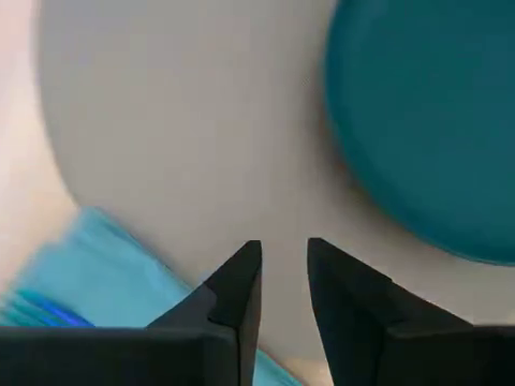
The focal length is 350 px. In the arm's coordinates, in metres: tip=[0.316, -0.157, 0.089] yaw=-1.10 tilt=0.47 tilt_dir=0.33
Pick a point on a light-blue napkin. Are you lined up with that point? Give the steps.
Light-blue napkin: at (93, 271)
Spot straight below the gripper: (259, 248)
Gap right in the picture ≈ -0.093 m
Gap up in the picture ≈ -0.012 m
Picture right, in the arm's axes = (cos(yaw), sin(yaw)) = (cos(-1.10), sin(-1.10)) = (0.454, -0.891)
Picture up, in the arm's axes = (-sin(yaw), cos(yaw)) = (0.891, 0.454)
Move = gap right * picture right + gap up * picture up = -0.093 * (0.454, -0.891) + (-0.012) * (0.891, 0.454) = (-0.053, 0.077) m
Target = tip + move = (0.316, -0.157) + (-0.053, 0.077) = (0.263, -0.080) m
Length of the move = sqrt((-0.053)^2 + 0.077^2) = 0.093 m
Lined up (within 0.02 m)? 0.093 >= 0.02, so no
